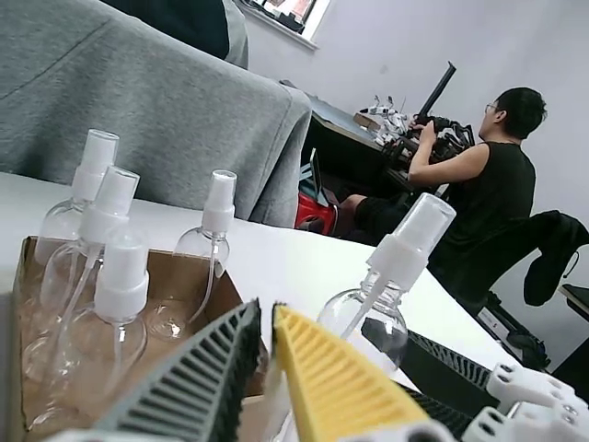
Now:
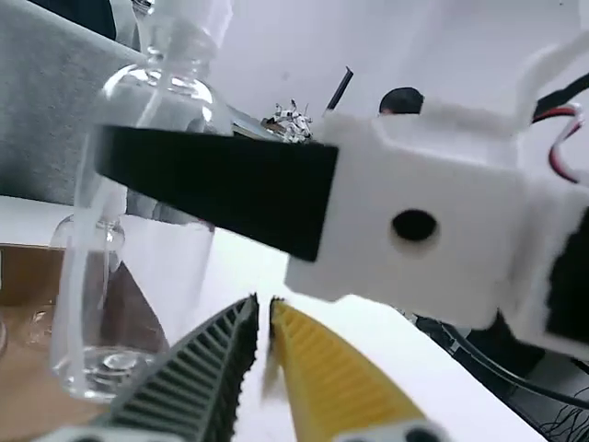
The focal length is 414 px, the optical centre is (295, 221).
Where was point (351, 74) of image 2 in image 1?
[453, 69]
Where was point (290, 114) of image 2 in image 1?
[386, 111]
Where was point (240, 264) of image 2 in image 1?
[327, 270]
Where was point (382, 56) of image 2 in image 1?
[490, 48]
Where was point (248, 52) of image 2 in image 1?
[346, 48]
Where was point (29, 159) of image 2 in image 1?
[155, 168]
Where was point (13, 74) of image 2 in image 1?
[146, 96]
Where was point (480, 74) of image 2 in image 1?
out of view
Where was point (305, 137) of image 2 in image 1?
[399, 135]
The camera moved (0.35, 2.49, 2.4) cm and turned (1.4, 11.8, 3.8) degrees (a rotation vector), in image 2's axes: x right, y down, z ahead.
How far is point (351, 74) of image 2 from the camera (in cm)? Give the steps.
Same point in image 1: (453, 69)
Lens distortion: small
With the camera's turn undone = (453, 69) rotated by (-1.4, -11.8, -3.8) degrees = (351, 81)
Parallax in y = 81 - 74 = 7 px, too small to triangulate
Estimated depth: about 179.0 cm
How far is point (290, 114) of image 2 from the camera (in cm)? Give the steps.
Same point in image 1: (386, 111)
Lens distortion: small
With the camera's turn undone = (386, 111) rotated by (-1.4, -11.8, -3.8) degrees = (292, 121)
Parallax in y = 121 - 114 = 7 px, too small to triangulate
Estimated depth: about 185.1 cm
